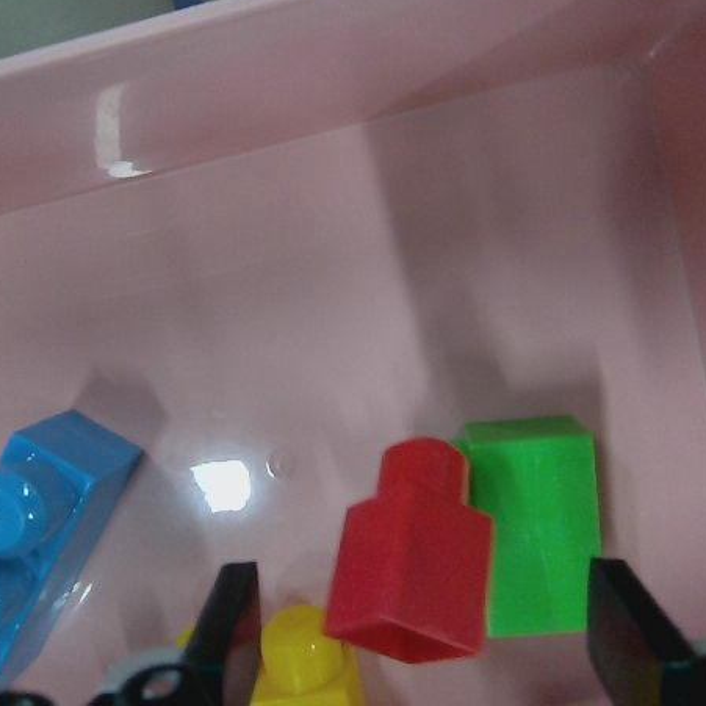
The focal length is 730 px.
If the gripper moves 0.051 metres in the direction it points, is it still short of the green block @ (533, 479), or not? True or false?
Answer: true
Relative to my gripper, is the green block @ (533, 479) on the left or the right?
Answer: right
